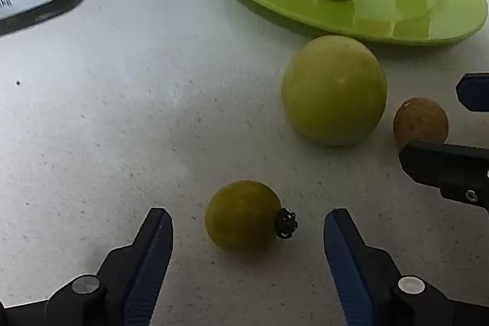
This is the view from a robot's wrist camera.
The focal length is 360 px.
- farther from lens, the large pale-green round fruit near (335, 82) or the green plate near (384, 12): The green plate
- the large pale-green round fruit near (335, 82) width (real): 1.8 inches
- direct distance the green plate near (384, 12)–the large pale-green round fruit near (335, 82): 5.1 inches
